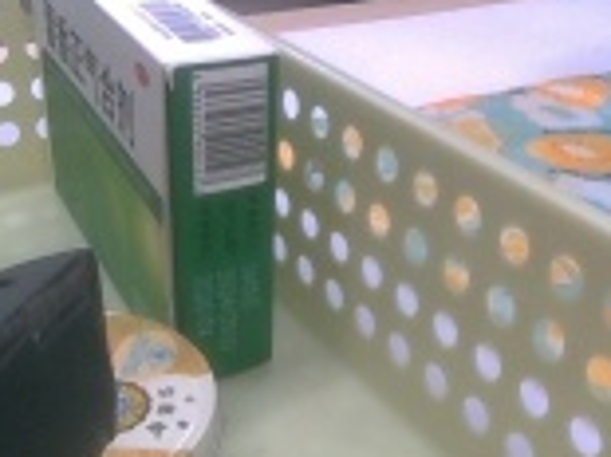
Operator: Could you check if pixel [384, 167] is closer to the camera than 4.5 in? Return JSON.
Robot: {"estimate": false}
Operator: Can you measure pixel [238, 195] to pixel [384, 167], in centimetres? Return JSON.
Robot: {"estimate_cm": 3.7}
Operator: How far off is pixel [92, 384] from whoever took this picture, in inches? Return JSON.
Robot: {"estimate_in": 3.7}
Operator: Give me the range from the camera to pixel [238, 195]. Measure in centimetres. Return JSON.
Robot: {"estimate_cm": 21.5}
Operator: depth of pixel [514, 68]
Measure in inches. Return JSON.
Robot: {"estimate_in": 19.4}
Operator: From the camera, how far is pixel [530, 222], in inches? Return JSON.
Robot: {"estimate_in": 6.9}
